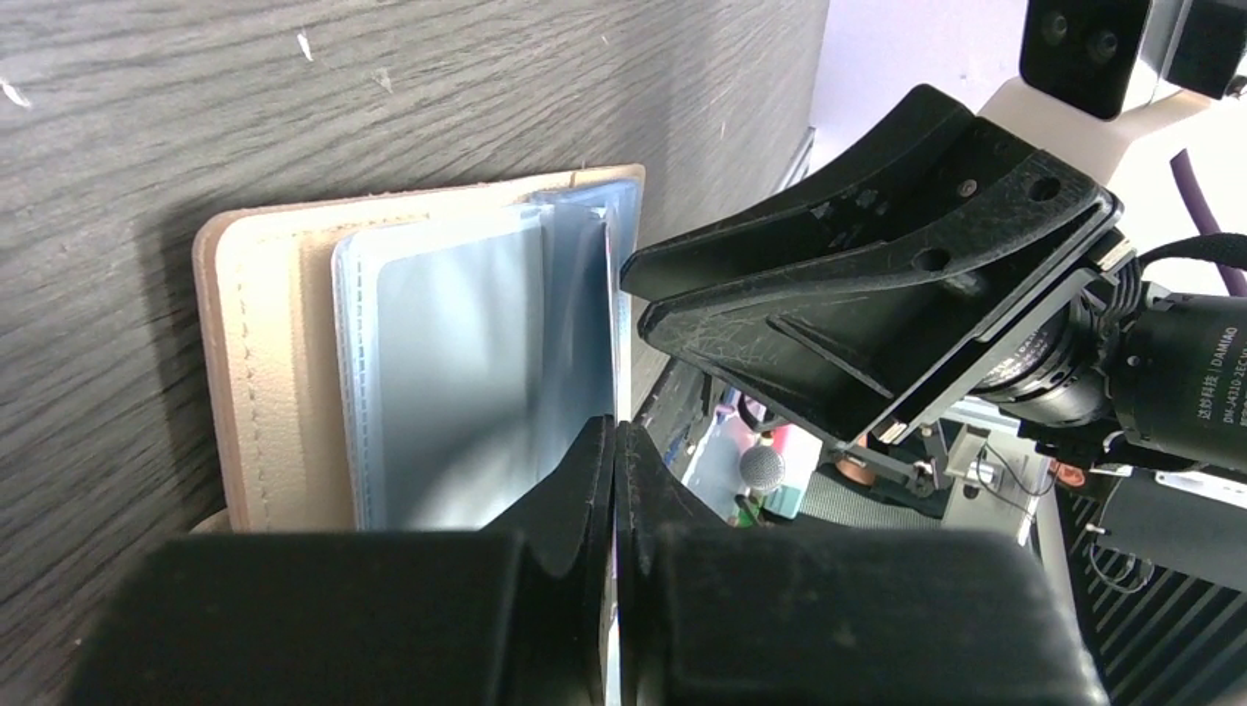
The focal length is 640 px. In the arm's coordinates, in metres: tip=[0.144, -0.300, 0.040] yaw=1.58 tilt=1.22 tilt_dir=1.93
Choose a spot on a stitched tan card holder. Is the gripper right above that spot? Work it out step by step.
Stitched tan card holder: at (266, 246)
Where the gripper would land: (546, 417)
Offset right in the image ≈ -0.055 m
Offset up in the image ≈ 0.064 m
Image right, in the arm's axes = (cos(yaw), sin(yaw)) = (cos(1.58), sin(1.58)) = (-0.009, 1.000)
Image up, in the arm's axes = (-sin(yaw), cos(yaw)) = (-1.000, -0.009)
Move = offset right × image right + offset up × image up = -0.055 × (-0.009, 1.000) + 0.064 × (-1.000, -0.009) = (-0.064, -0.056) m
Target = tip + move = (0.144, -0.300) + (-0.064, -0.056) = (0.080, -0.356) m
Distance to move = √((-0.064)² + (-0.056)²) = 0.085 m
Lined up (within 0.02 m)? 0.085 ≥ 0.02, so no
